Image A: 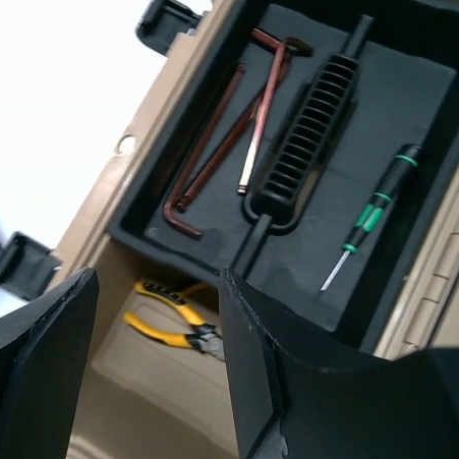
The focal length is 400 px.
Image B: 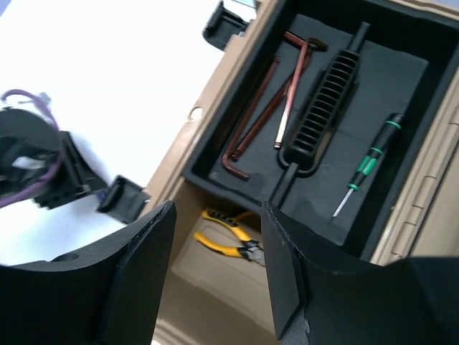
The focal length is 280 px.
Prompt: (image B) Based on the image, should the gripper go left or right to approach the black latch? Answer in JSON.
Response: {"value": "left"}

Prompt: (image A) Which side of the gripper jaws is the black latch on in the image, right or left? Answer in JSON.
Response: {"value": "left"}

